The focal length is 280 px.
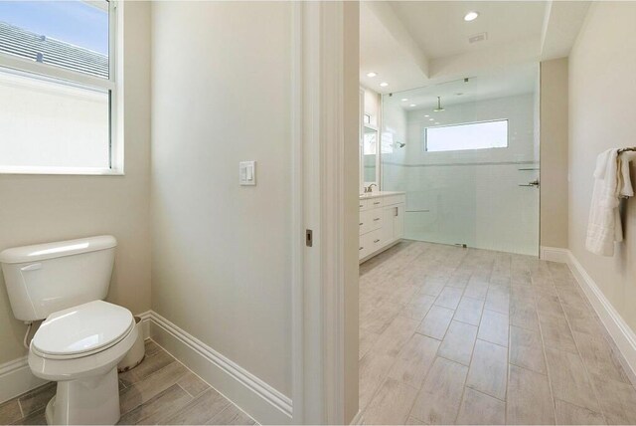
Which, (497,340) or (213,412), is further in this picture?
(497,340)

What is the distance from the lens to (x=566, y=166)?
3301 mm

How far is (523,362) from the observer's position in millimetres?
1516

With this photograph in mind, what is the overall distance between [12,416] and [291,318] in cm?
140

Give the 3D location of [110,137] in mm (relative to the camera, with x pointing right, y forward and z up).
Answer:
(-1306, 1734, 473)

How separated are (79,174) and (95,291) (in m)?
0.64

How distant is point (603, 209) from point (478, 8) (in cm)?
221

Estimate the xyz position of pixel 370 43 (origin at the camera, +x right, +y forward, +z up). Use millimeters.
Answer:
(551, 2904, 1789)

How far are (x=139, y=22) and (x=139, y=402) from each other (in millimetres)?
2143

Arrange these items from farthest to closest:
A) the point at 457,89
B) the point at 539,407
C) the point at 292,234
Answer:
1. the point at 457,89
2. the point at 539,407
3. the point at 292,234

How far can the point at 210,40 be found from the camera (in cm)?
135

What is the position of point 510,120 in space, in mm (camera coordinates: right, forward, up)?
(2870, 4105, 1372)

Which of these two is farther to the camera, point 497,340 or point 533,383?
point 497,340

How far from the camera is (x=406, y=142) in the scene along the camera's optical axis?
4738 mm

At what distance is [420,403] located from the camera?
1250mm

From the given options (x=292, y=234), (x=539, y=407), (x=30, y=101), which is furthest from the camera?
(x=30, y=101)

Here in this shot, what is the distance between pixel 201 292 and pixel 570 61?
14.5 feet

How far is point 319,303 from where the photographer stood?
0.90 meters

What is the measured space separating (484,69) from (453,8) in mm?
1223

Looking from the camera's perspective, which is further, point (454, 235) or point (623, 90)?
point (454, 235)

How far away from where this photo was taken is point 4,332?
134cm

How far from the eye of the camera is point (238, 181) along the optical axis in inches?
47.6

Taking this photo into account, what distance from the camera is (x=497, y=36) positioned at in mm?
3203
